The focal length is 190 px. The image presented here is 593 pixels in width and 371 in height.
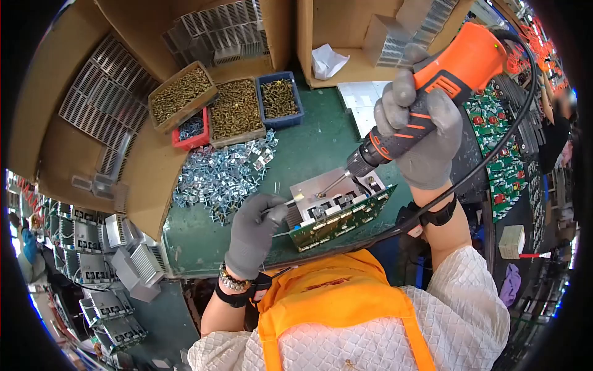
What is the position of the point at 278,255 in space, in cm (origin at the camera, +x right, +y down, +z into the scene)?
(-4.1, 17.0, 39.6)

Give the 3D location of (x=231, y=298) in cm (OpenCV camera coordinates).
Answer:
(-11.1, 20.3, 26.1)

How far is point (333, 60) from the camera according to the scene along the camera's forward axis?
476 millimetres

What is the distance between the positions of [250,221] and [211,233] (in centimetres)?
19.0

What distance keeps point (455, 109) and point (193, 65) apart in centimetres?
54.6

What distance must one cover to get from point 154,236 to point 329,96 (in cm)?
60.3

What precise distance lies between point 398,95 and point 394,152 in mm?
64

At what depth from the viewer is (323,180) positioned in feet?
1.083

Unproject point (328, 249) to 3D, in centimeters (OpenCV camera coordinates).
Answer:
(7.0, 15.6, 39.9)

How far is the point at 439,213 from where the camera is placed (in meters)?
0.206

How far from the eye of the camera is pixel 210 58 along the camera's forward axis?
18.03 inches

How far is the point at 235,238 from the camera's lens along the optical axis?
265 mm

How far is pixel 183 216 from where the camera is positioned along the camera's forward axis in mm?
400

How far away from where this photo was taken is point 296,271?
455mm

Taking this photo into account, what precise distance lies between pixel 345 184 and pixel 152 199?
54.6cm

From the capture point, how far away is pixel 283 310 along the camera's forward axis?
21.6 cm

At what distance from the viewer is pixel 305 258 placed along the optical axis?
0.398 metres
